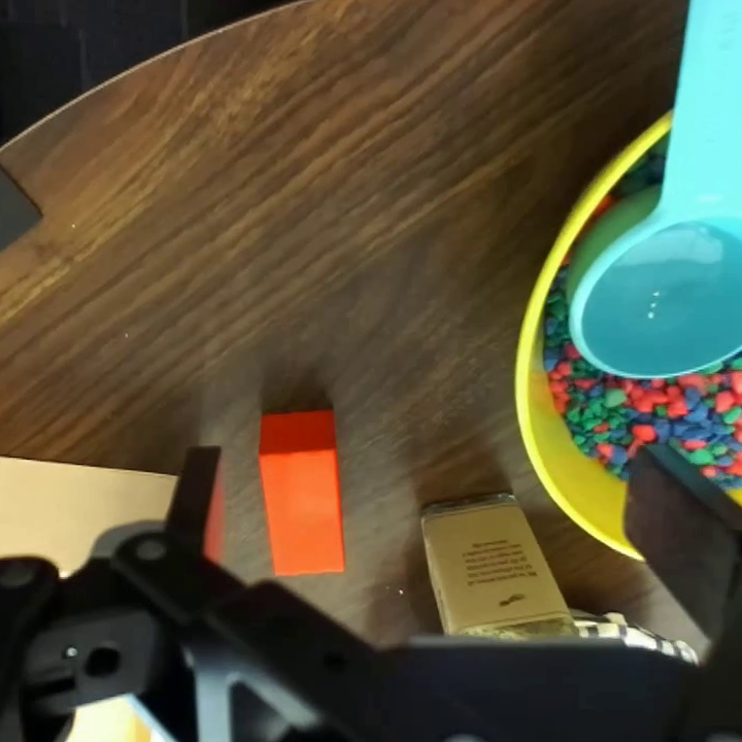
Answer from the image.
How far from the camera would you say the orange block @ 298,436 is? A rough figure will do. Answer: ~28 centimeters
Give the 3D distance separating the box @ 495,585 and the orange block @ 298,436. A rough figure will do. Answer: ~9 centimeters
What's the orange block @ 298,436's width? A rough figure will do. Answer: ~3 centimeters
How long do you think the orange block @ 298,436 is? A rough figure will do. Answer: ~6 centimeters
